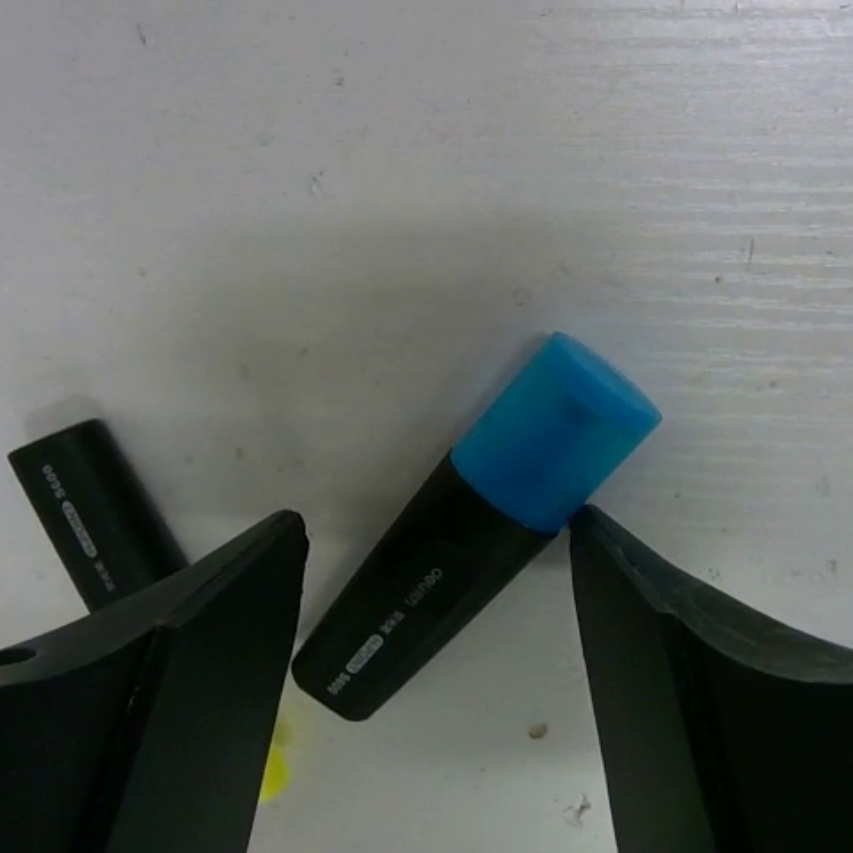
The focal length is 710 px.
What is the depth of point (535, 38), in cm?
11.8
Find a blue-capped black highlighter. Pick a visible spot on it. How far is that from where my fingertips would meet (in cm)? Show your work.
Where the fingertips would meet: pixel (437, 522), depth: about 14.9 cm
Blue-capped black highlighter: pixel (477, 534), depth: about 13.7 cm
Ahead = object depth - fingertip depth = 13.7 - 14.9 = -1.2 cm
Right of the fingertips: about 0.8 cm
Down from the fingertips: about 0.1 cm
Straight-line distance = sqrt(ahead^2 + right^2 + down^2) = sqrt((-1.2)^2 + 0.8^2 + 0.1^2) = 1.4 cm
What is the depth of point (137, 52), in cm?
13.0
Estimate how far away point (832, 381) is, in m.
0.130
